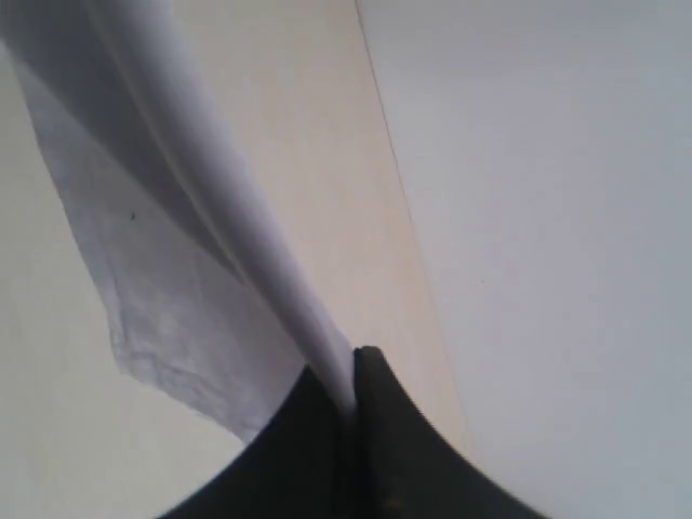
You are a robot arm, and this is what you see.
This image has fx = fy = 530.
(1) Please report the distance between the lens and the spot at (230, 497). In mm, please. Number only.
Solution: 64
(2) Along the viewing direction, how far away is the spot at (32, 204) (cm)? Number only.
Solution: 37.2
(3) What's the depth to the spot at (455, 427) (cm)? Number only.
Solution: 66.1
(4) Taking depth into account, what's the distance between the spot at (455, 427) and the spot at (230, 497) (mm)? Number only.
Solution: 648
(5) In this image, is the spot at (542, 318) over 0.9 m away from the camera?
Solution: no
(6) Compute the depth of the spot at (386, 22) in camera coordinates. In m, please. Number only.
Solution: 0.545
